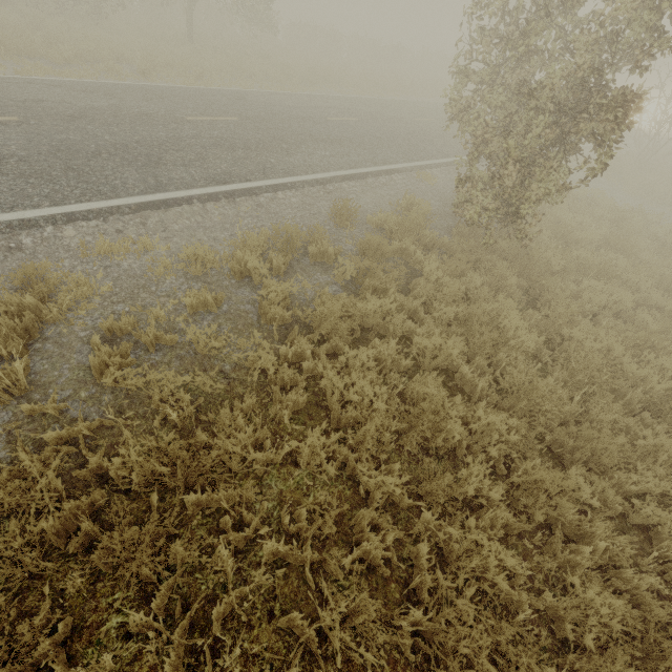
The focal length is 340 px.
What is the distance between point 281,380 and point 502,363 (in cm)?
336

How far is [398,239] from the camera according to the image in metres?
6.38

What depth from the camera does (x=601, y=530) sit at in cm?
333

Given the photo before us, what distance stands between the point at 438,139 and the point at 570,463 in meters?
12.9

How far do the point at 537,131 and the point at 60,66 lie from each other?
14.1 meters

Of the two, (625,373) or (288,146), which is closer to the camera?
(625,373)

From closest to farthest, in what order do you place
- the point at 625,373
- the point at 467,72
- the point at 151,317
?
the point at 151,317
the point at 625,373
the point at 467,72

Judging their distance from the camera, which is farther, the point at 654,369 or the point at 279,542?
the point at 654,369

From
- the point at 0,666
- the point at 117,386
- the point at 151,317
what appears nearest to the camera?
the point at 0,666

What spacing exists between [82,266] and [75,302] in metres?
0.82

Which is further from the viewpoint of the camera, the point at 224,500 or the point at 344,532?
the point at 344,532

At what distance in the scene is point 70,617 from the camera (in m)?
2.39

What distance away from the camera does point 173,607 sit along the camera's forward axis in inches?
102

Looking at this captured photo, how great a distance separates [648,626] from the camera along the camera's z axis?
2.88m

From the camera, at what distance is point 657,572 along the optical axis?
3.53 metres

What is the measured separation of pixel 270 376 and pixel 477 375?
276 centimetres

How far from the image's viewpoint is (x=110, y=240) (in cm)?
518

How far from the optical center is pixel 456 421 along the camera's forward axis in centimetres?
396

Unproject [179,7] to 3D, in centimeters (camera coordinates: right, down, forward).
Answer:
(-1038, -2170, 2222)

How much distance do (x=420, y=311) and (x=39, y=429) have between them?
492 centimetres

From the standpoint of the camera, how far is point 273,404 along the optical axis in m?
3.90

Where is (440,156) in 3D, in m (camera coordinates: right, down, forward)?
(3.62, -6.20, 11.64)

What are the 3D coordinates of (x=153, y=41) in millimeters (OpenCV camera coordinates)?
(-8523, -13778, 15719)
